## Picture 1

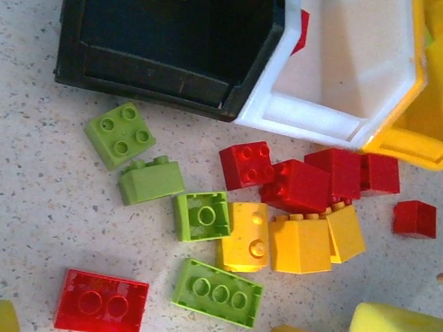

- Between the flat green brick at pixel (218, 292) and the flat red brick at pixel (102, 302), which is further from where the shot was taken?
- The flat green brick
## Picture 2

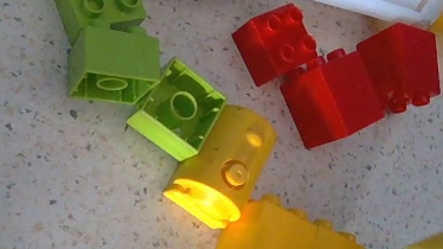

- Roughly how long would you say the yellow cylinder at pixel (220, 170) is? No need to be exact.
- About 5 centimeters
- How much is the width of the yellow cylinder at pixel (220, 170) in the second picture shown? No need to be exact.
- About 3 centimeters
